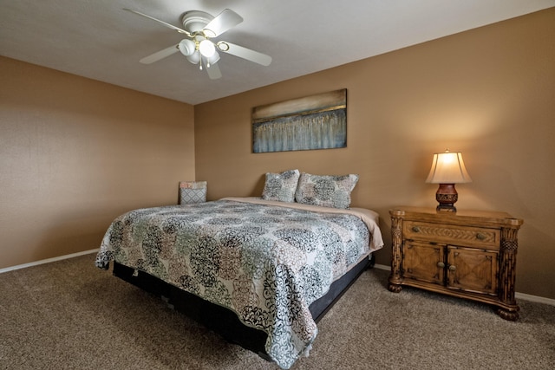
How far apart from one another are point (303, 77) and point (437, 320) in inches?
122

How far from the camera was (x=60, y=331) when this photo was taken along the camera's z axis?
5.65ft

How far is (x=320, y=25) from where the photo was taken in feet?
7.35

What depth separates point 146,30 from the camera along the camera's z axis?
90.7 inches

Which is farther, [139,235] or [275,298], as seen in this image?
[139,235]

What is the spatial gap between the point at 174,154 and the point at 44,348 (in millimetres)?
3435

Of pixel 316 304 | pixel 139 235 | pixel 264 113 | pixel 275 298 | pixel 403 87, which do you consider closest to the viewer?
pixel 275 298

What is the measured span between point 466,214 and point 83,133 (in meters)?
4.64

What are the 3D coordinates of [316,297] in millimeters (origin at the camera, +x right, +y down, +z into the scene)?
(234, 682, 1470)

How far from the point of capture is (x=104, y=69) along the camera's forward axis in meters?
3.16

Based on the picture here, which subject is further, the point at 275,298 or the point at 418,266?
the point at 418,266

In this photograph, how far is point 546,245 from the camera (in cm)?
208

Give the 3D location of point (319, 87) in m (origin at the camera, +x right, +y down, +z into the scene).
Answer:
(0.57, -1.32, 3.27)

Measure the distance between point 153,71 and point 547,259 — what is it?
465 centimetres

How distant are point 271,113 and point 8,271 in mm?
3805

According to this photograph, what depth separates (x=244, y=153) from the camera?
4.16 m

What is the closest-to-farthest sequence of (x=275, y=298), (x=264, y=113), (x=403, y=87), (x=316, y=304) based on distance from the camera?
(x=275, y=298) → (x=316, y=304) → (x=403, y=87) → (x=264, y=113)

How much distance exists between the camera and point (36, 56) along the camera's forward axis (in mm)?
2799

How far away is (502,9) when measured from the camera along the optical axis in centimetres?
204

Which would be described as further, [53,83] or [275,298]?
[53,83]

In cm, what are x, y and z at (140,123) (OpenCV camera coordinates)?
(-228, -102, 403)

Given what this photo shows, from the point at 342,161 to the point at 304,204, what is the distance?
752 mm

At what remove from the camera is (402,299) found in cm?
216
